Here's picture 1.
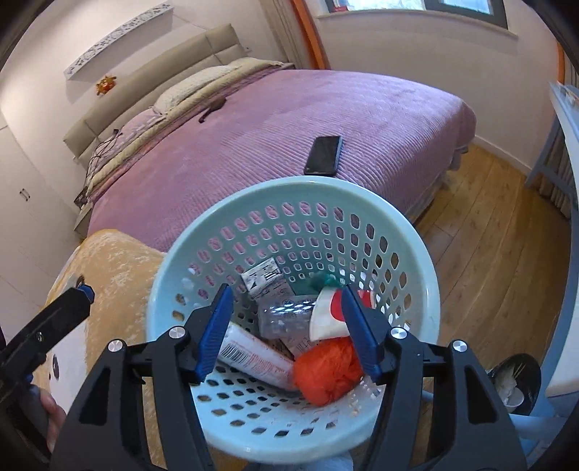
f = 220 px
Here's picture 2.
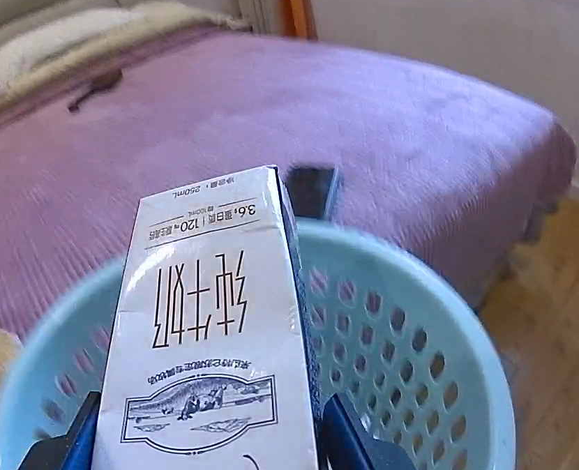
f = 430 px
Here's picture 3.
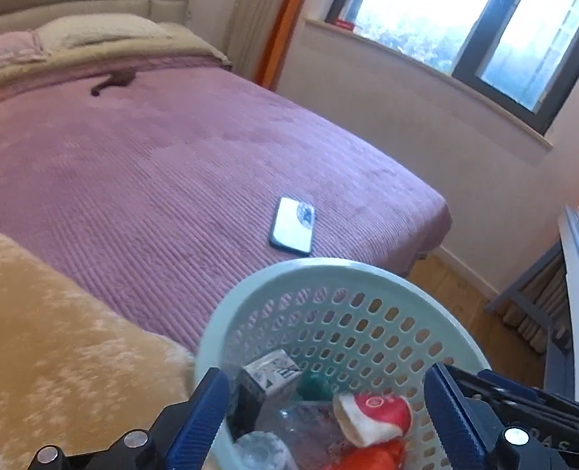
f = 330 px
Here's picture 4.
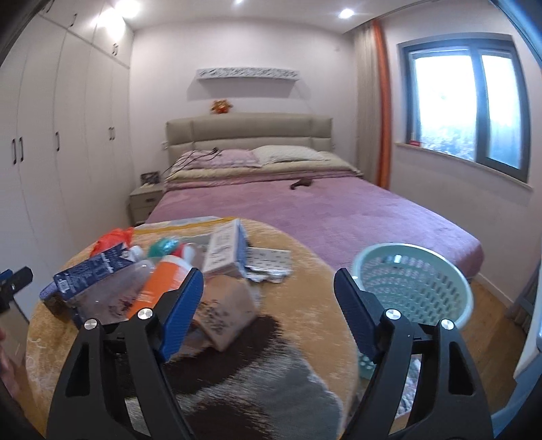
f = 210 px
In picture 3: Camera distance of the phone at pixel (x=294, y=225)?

Roughly 25.1in.

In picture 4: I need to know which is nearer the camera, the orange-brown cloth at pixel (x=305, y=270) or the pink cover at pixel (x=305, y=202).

Looks like the orange-brown cloth.

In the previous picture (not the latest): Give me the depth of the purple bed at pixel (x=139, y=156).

The purple bed at pixel (x=139, y=156) sits about 27.3in away.

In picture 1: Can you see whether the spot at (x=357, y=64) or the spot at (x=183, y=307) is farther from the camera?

The spot at (x=357, y=64), it's more distant.

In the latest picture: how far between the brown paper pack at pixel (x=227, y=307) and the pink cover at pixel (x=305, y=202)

Roughly 40.6in.

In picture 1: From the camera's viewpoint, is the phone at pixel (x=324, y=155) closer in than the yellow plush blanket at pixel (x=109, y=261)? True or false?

False

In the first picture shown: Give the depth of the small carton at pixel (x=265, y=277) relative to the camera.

I'd say 12.0in.

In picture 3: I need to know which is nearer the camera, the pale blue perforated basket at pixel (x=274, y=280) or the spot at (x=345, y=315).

Pretty sure it's the pale blue perforated basket at pixel (x=274, y=280).

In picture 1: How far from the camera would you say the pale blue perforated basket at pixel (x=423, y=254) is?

It's roughly 5.9in from the lens.

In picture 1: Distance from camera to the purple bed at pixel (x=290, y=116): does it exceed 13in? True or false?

True

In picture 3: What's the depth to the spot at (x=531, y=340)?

The camera is 55.3in from the spot at (x=531, y=340).

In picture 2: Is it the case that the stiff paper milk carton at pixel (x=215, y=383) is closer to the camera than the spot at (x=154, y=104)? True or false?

True

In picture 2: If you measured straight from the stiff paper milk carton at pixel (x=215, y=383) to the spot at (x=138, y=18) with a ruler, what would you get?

Best guess: 72.1in.

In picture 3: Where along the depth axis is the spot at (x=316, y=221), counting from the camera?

Approximately 27.1in.

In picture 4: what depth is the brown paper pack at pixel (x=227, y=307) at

Depth: 8.6in.

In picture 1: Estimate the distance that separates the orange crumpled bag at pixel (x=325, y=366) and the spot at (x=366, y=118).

Straight line: 26.4in.

